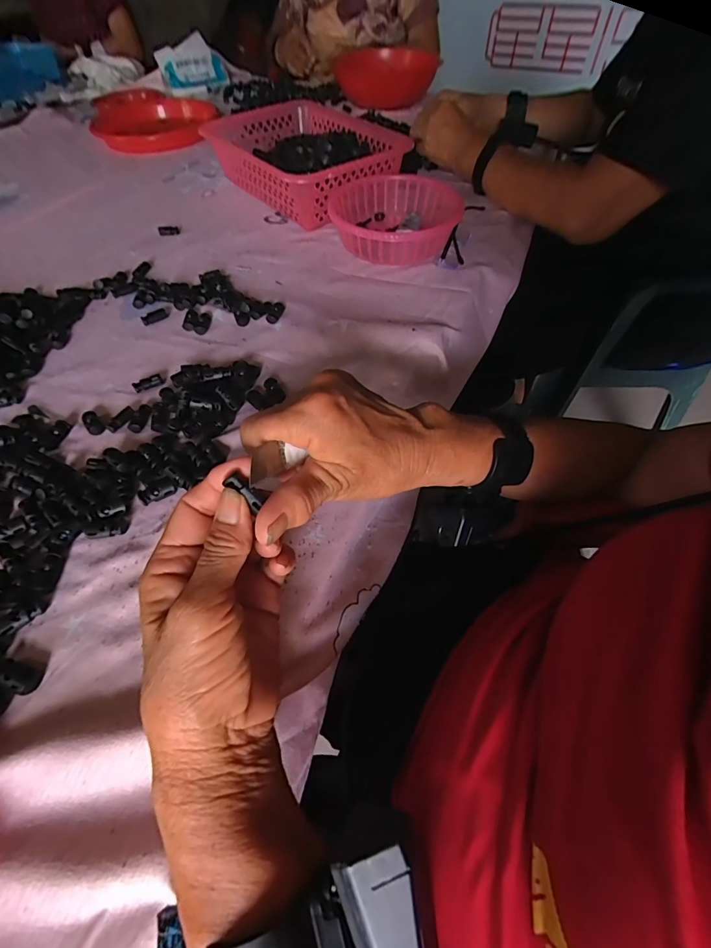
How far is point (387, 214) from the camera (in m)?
0.52
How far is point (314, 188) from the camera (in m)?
0.59
